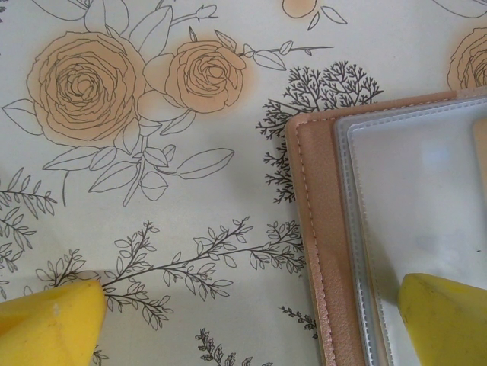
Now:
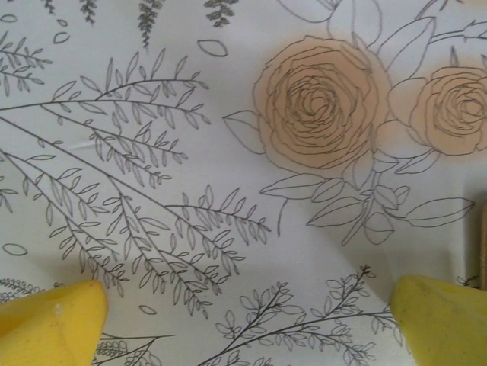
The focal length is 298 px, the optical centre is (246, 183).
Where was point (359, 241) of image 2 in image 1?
[138, 200]
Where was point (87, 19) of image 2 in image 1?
out of view
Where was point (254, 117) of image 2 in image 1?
[30, 104]
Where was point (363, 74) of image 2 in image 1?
[119, 56]
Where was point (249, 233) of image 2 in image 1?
[38, 207]
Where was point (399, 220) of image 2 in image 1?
[170, 176]
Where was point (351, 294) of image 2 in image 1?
[139, 251]
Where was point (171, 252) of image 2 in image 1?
out of view
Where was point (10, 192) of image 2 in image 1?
out of view
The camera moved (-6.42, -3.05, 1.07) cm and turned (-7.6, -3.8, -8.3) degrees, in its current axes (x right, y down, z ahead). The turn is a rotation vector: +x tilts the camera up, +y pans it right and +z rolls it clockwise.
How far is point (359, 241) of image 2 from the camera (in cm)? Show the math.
Same point in image 1: (138, 200)
Lens distortion: small
Corrected for the turn = (138, 200) rotated by (7.6, 3.8, 8.3) degrees = (161, 146)
Parallax in x = 161 - 359 = -198 px
Pixels from centre = 161 - 246 = -85 px
Depth = (focal length * move right - pixels from centre * move ahead) / parallax = (298 * (-6.42) - (-85) * 1.07) / (-198) = (-1913.16 - (-90.95)) / (-198) = -1822.21 / (-198) = 9.2 cm
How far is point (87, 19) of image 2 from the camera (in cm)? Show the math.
Same point in image 1: out of view, so can't triangulate
Depth: about 8.9 cm
